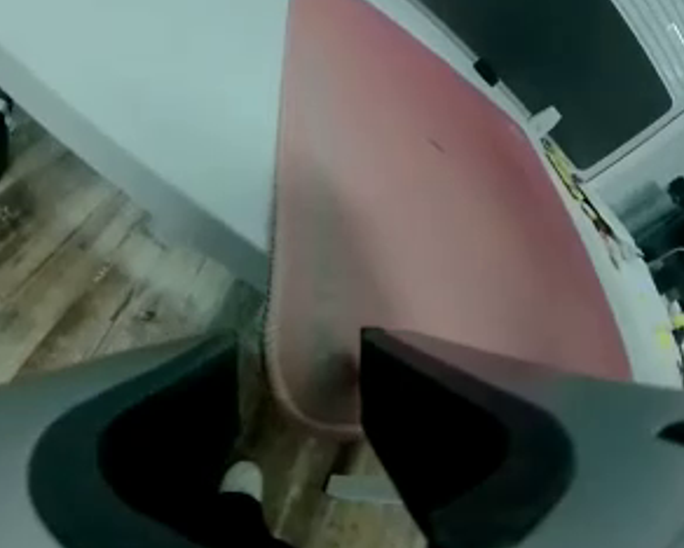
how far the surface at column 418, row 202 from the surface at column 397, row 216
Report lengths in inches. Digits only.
1.0
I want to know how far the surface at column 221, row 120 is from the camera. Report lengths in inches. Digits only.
4.8
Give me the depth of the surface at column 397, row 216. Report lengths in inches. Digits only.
6.6
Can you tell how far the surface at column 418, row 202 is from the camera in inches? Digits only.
7.4
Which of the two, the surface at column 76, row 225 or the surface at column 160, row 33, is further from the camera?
surface at column 76, row 225
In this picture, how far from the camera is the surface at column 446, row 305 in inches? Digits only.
6.4
